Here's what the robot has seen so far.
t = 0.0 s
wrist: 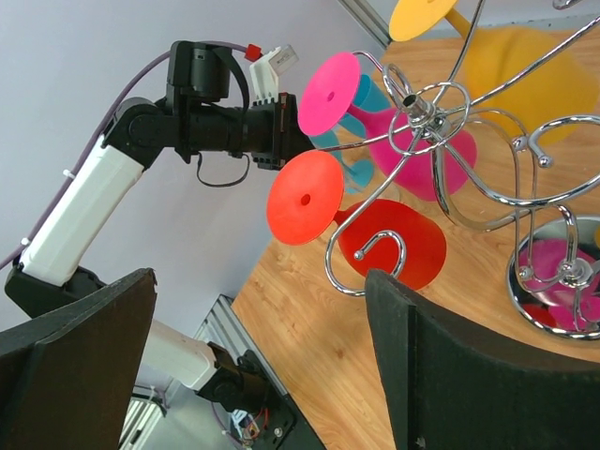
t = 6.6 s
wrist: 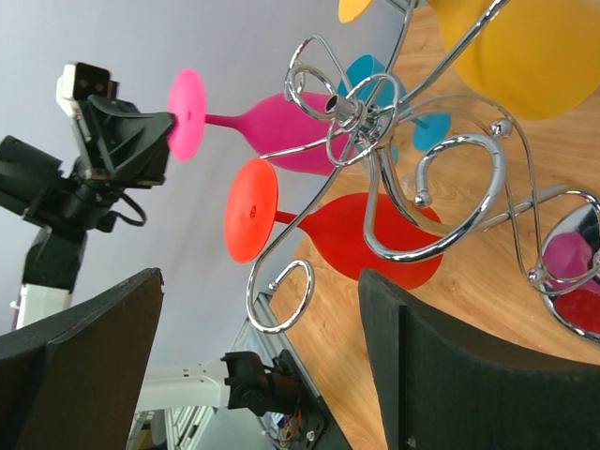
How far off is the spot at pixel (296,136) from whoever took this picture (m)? roughly 0.377 m
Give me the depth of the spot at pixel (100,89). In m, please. roughly 0.428 m
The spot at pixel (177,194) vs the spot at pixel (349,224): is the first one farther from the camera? yes
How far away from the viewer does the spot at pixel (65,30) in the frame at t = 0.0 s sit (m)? roughly 0.650 m
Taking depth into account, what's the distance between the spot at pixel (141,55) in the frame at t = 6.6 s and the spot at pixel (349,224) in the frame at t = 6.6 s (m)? roughly 0.600 m
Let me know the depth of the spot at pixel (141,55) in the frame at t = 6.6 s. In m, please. roughly 0.716 m
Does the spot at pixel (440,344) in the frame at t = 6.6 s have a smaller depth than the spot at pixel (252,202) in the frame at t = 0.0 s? yes
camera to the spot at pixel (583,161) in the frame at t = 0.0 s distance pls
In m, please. roughly 0.505 m
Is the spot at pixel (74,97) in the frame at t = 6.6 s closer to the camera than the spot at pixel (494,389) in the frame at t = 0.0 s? no
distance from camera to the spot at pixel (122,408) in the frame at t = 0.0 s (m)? roughly 0.114 m
